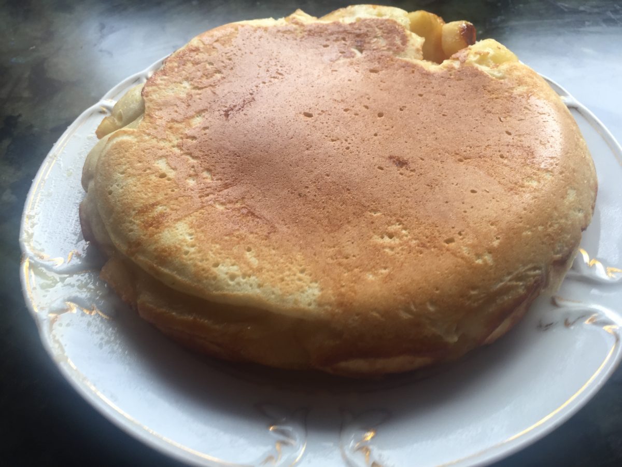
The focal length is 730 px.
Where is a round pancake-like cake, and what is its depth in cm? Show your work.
Pixel: (338, 192)
Edge pixels: (84, 203), (595, 184)
Apparent size = sqrt((595 - 84)^2 + (203 - 184)^2) = 511 px
True size: about 20.5 cm
Depth = focal length * true size / apparent size = 730 * 20.5 / 511 = 29.3 cm
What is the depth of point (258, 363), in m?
0.282
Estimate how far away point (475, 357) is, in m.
0.287
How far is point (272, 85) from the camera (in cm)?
32.6
